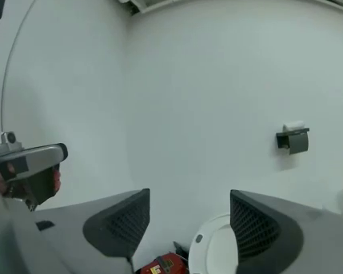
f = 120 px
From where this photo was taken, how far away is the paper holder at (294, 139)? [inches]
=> 18 in
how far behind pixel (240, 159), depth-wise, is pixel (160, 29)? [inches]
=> 12 in
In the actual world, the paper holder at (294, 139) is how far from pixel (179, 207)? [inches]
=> 34 in
